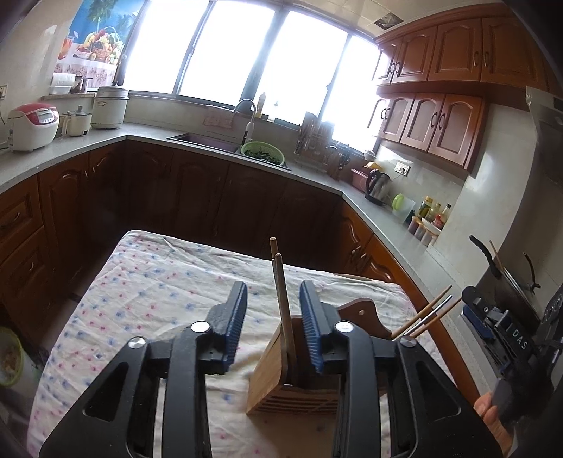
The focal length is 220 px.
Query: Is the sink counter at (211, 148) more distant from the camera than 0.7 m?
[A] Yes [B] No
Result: [A] Yes
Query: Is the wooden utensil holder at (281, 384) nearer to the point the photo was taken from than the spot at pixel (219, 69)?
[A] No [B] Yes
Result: [B] Yes
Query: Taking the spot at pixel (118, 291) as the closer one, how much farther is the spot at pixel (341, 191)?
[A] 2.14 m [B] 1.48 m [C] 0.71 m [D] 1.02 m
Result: [D] 1.02 m
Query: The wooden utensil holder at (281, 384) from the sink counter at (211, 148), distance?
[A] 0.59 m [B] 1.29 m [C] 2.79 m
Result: [B] 1.29 m
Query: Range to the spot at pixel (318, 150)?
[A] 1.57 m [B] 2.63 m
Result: [A] 1.57 m
